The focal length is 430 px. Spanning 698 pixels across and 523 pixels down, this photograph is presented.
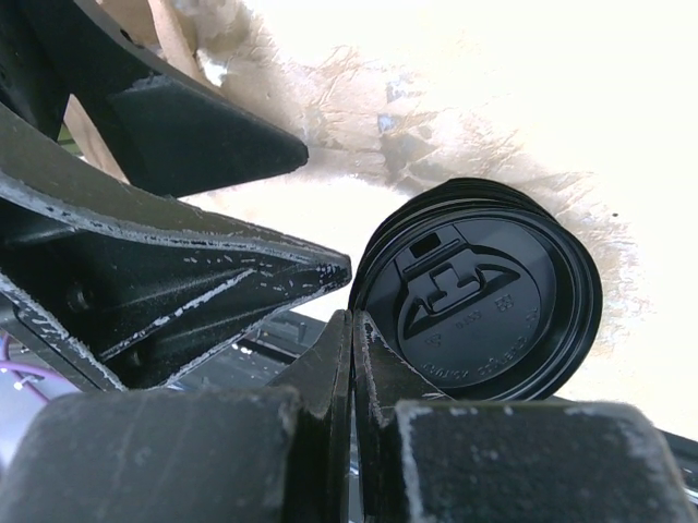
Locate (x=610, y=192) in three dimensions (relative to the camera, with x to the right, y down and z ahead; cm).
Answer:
(10.7, -3.2, 17.9)

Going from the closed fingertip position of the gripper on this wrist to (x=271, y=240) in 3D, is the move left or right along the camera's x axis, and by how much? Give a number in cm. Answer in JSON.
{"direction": "left", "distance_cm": 2.4}

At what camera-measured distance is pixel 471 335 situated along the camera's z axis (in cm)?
16.8

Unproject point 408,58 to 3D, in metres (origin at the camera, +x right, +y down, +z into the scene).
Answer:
(0.024, -0.098, 0.198)

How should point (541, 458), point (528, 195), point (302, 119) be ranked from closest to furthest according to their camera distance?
point (541, 458) → point (528, 195) → point (302, 119)

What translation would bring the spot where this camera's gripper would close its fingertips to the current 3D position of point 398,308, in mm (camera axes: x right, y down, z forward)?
(17, -2, 18)

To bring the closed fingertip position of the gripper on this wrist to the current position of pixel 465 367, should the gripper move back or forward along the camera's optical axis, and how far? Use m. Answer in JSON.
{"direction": "forward", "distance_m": 0.022}

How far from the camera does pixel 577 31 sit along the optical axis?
0.167 meters

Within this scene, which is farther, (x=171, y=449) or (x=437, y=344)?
(x=437, y=344)

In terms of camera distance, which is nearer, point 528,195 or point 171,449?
point 171,449

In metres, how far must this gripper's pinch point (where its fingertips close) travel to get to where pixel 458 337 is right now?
0.046

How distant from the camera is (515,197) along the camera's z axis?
169 millimetres

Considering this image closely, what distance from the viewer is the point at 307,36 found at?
0.216 m

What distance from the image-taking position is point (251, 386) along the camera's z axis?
31.8cm

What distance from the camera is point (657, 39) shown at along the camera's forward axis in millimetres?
157

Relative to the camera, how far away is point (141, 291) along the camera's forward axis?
0.119 m

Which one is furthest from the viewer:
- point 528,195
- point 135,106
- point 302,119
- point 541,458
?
point 302,119

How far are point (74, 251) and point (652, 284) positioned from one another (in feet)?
0.698

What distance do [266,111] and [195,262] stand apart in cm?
15.1

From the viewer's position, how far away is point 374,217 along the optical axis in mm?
232

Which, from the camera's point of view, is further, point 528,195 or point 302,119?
point 302,119

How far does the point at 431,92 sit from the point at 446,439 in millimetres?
194

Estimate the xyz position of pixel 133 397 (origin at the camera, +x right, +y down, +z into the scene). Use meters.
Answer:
(-0.018, 0.010, 0.034)

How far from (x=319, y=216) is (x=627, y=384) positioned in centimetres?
17.9

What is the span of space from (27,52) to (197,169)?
0.067 meters

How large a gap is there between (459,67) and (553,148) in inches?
2.16

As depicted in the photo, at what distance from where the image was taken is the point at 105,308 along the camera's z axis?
11.8cm
